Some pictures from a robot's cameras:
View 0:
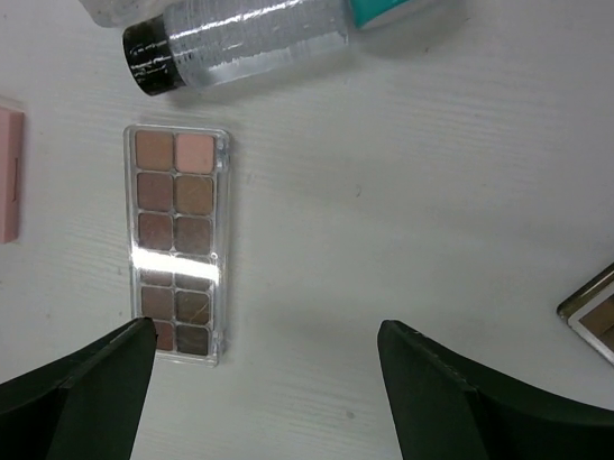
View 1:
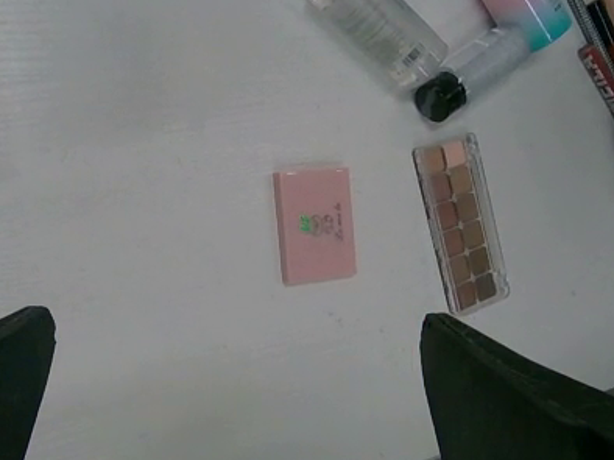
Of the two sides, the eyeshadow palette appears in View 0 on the left.
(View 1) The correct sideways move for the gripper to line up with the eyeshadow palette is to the right.
